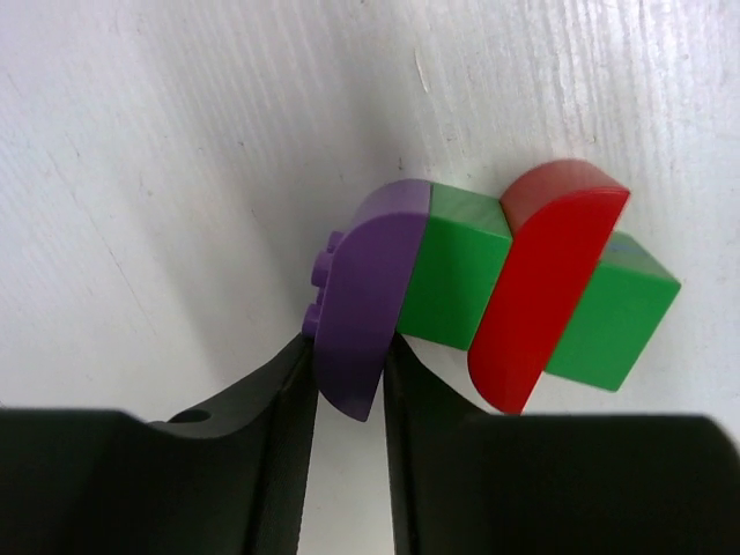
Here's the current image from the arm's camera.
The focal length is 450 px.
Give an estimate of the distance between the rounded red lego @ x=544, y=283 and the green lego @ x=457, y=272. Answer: 0.020m
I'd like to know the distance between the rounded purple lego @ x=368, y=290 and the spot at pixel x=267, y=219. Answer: 0.048m
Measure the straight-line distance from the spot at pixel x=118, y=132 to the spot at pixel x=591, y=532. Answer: 0.152m
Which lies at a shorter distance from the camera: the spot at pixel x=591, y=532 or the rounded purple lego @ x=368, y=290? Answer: the spot at pixel x=591, y=532
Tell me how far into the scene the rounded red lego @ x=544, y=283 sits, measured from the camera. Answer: 0.104m
